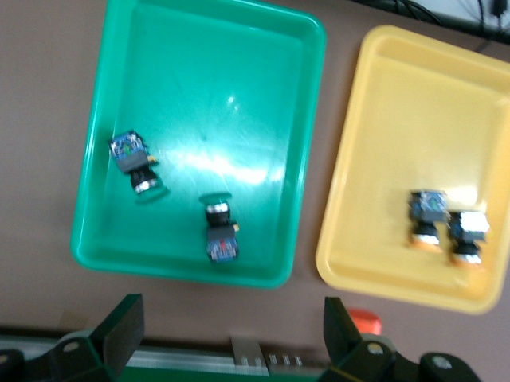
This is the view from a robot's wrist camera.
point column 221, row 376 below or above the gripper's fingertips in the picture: below
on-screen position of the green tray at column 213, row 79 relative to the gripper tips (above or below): above
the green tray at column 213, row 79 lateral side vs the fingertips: left
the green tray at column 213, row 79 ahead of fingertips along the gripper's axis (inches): 9.3
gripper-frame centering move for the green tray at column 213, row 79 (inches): left by 1.6, then up by 6.8
